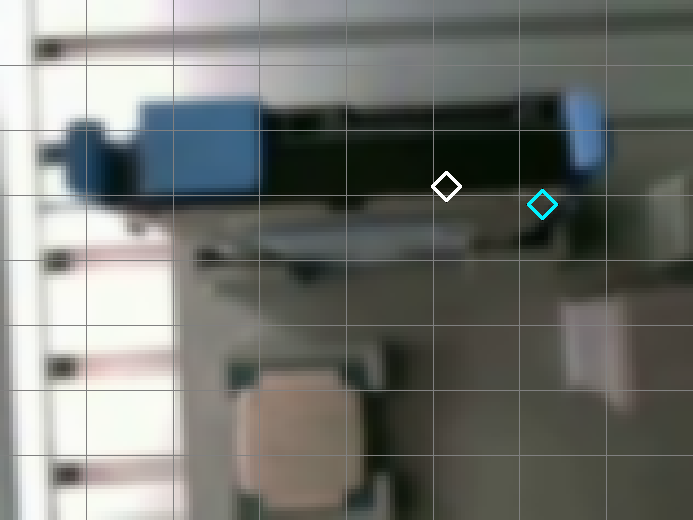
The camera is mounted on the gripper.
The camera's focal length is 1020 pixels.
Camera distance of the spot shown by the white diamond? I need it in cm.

About 22.7 cm.

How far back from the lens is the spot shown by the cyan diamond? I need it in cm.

About 24.1 cm.

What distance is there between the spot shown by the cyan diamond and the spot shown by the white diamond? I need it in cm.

About 2.9 cm.

